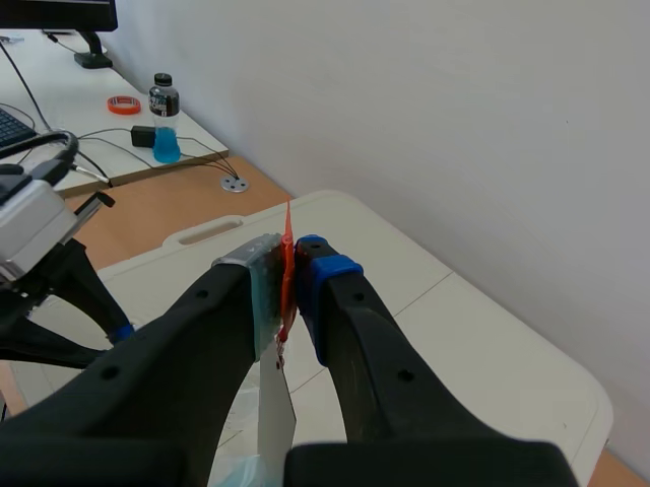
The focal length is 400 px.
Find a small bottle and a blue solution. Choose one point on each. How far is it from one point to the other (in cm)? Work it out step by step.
Small bottle: at (164, 95), depth ≈ 94.6 cm
Blue solution: at (166, 146), depth ≈ 105.1 cm
Gap across the image ≈ 10.4 cm
Depth gap = 105.1 - 94.6 = 10.5 cm
Total distance = sqrt(gap across the image^2 + depth gap^2) = sqrt(10.4^2 + 10.5^2) = 14.8 cm
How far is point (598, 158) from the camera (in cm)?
56.4
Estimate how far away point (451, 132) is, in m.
0.703
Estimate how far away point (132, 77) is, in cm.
149.3
